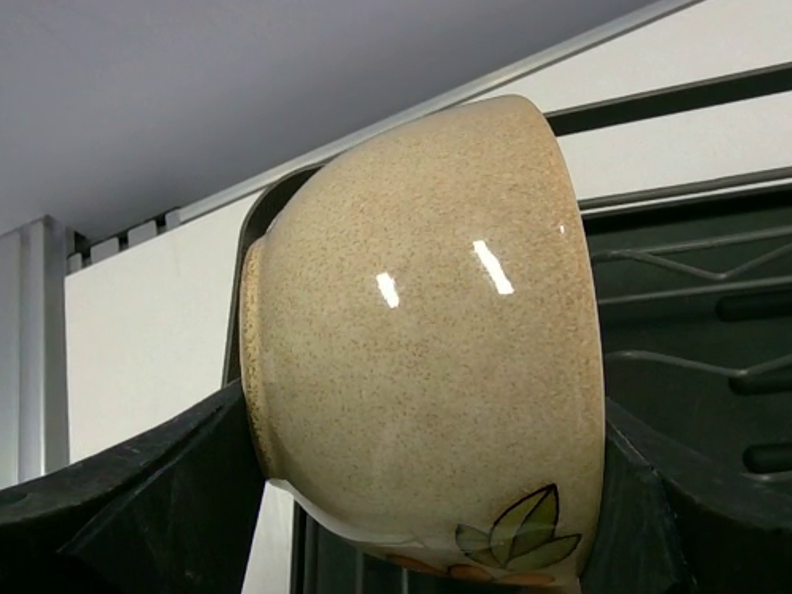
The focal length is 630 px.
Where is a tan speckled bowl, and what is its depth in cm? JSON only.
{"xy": [421, 337], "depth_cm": 10.3}
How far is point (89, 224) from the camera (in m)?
0.437
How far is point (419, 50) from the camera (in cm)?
37.8
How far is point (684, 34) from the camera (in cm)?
34.1
